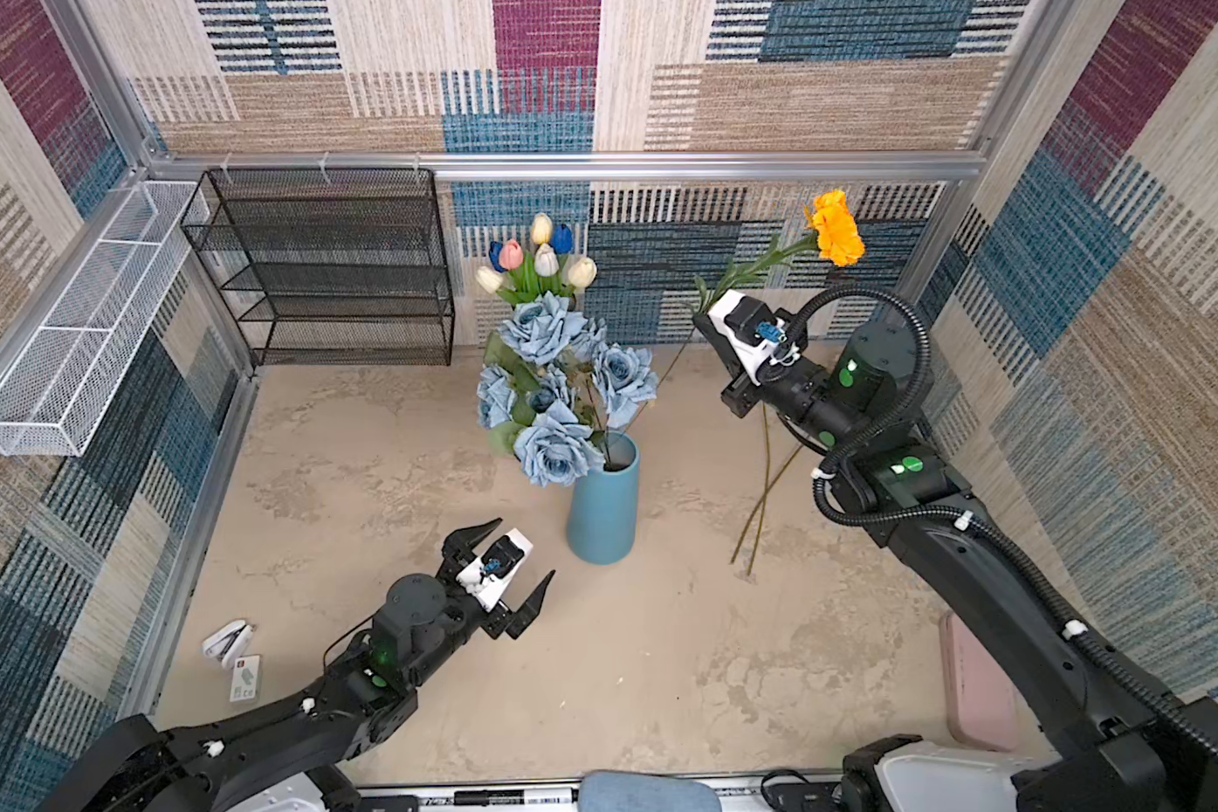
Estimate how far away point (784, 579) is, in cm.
95.4
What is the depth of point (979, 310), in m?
1.01
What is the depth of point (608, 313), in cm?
123.0
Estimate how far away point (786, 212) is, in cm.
108.1
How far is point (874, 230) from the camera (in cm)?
111.0
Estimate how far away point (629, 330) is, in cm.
126.8
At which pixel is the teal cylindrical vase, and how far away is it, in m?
(603, 503), 0.855 m
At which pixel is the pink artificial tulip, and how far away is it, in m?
(511, 257), 0.932 m
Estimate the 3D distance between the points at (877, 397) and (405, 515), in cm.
70.0
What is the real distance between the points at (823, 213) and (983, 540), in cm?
30.6
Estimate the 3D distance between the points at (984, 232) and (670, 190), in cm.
47.3
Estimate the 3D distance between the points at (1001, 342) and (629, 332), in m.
0.59
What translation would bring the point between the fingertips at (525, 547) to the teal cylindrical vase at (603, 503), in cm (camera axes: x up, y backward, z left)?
4.8, -4.3, -10.0
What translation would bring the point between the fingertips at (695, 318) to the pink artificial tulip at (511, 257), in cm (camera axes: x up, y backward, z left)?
12.0, -23.4, 20.5
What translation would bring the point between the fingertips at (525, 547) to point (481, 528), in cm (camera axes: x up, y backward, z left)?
2.8, 3.1, 5.1
